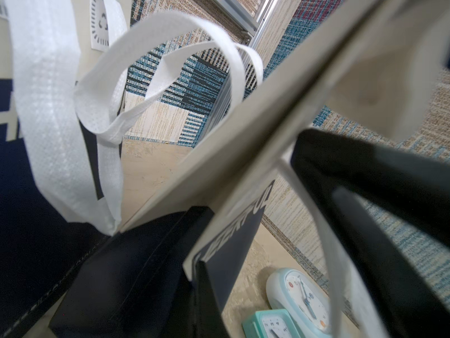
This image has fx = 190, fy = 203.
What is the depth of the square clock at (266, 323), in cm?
25.2
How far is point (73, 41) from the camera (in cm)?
7.9
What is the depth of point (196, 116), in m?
0.64
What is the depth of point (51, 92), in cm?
7.7
